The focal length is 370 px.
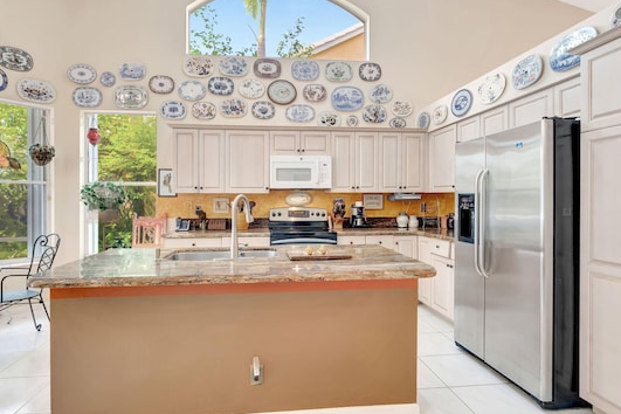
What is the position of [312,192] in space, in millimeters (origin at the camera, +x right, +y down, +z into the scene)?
(27, -187, 4857)

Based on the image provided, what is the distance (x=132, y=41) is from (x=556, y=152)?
15.2ft

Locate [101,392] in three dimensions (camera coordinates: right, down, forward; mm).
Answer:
(-1080, 956, 1860)

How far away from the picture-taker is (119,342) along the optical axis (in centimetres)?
187

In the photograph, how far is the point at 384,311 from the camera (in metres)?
2.07

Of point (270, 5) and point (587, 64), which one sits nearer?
point (587, 64)

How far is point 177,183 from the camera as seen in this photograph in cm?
434

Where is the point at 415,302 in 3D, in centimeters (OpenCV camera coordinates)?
(59, 54, 210)

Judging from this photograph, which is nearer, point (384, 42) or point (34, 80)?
point (34, 80)

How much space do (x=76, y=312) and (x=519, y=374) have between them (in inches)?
104

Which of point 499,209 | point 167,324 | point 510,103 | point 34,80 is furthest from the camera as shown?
point 34,80

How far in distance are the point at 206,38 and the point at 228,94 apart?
798 millimetres

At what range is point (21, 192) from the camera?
4176 millimetres

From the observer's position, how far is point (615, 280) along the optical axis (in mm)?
1999

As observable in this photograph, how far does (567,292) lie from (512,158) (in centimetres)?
88

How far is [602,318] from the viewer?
2.06 meters

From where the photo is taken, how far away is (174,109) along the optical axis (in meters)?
4.62

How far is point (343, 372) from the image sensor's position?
2048 mm

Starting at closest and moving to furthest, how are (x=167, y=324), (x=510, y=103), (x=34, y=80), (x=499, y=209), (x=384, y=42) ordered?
(x=167, y=324), (x=499, y=209), (x=510, y=103), (x=34, y=80), (x=384, y=42)

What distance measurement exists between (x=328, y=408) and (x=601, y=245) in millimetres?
1751

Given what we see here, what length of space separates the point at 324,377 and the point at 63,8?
16.5ft

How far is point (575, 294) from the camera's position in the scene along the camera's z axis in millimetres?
2248
